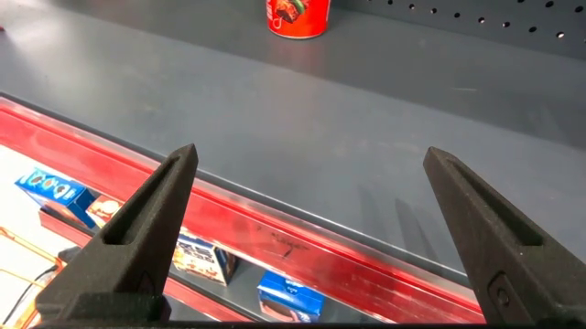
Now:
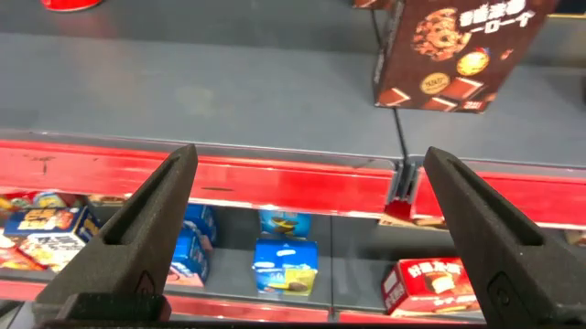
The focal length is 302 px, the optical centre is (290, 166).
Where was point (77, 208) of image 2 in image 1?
hidden
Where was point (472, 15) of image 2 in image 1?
out of view
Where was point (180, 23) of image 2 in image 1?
[416, 74]
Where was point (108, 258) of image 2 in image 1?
on the gripper
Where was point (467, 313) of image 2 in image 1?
out of view
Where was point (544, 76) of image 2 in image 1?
out of view
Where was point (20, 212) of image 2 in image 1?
hidden
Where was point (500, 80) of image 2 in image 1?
out of view
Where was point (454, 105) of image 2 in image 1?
out of view
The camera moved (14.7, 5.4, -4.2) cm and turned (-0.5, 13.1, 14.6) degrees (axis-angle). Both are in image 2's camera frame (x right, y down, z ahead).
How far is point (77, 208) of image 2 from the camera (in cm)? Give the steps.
Same point in image 1: hidden, so can't triangulate
Depth ≈ 46.5 cm
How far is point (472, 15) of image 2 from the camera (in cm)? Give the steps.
Same point in image 1: out of view, so can't triangulate
Depth ≈ 18.4 cm
